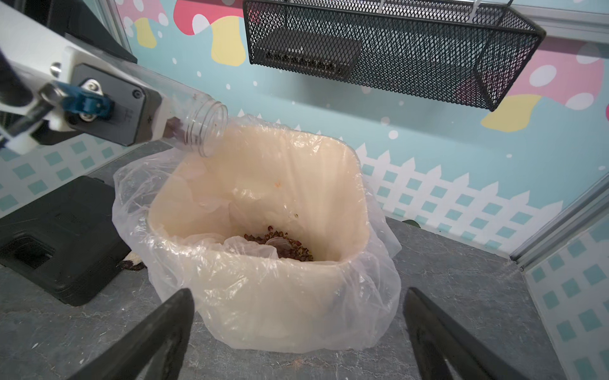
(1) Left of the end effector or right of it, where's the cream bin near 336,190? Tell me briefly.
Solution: The cream bin near 336,190? right.
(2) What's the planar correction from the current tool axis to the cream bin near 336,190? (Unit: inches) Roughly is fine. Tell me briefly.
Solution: Go 2 inches to the right and 3 inches down.
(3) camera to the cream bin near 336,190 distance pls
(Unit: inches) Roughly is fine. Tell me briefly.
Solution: Maybe 13 inches.
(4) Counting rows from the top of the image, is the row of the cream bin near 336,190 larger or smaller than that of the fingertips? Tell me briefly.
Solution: The row number is smaller for the cream bin near 336,190.
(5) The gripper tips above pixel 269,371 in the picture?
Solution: Yes.
